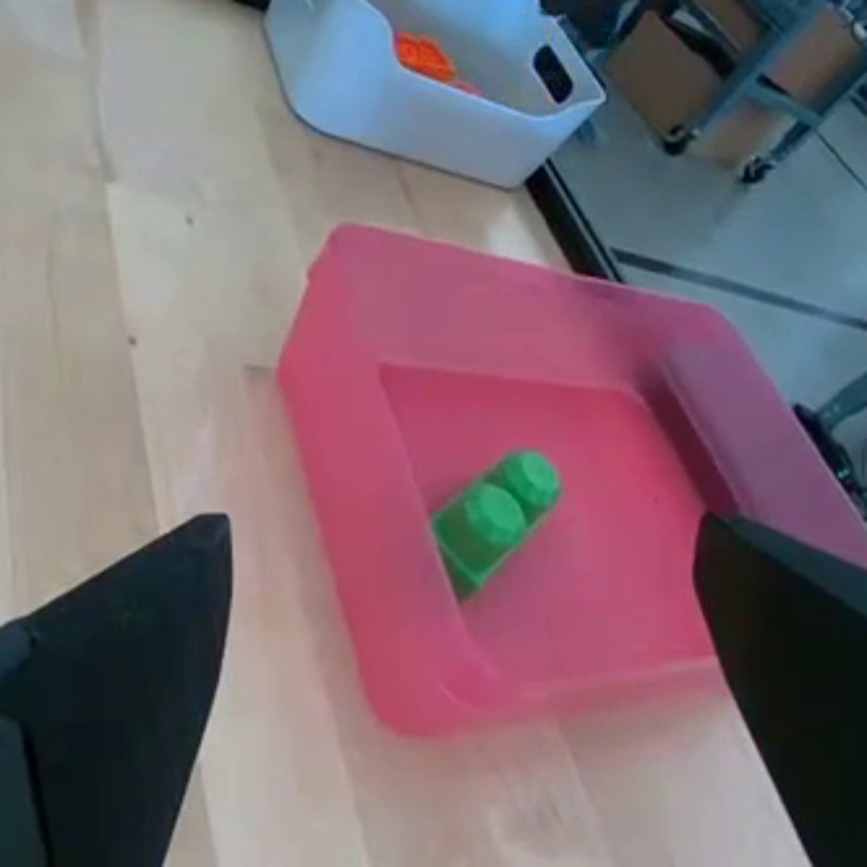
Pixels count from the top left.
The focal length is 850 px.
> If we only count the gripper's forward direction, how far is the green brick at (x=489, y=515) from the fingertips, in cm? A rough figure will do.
That'd be 17 centimeters.
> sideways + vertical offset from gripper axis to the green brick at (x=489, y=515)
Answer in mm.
Go 28 millimeters to the right and 87 millimeters down.
